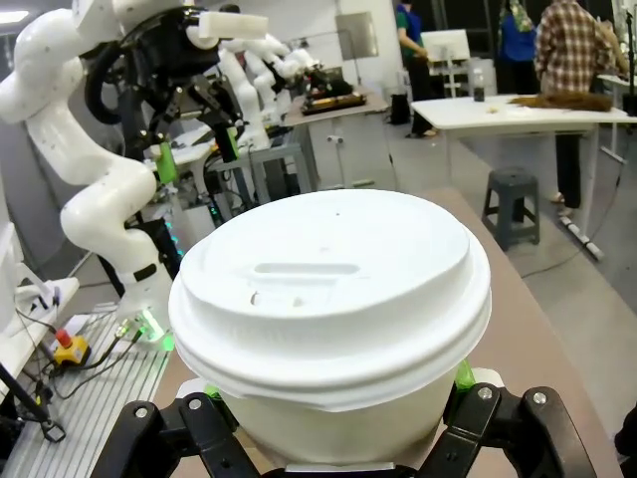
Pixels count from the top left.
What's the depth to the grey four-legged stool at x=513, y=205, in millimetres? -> 2015 millimetres or so.
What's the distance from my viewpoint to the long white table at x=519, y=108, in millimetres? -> Its depth is about 1508 millimetres.
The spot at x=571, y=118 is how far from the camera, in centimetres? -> Estimated at 130.7 centimetres.
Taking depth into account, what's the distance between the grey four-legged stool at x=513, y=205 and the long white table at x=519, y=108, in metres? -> Around 0.698 metres.
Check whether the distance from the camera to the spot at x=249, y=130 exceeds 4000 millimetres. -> no
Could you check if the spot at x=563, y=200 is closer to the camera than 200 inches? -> yes
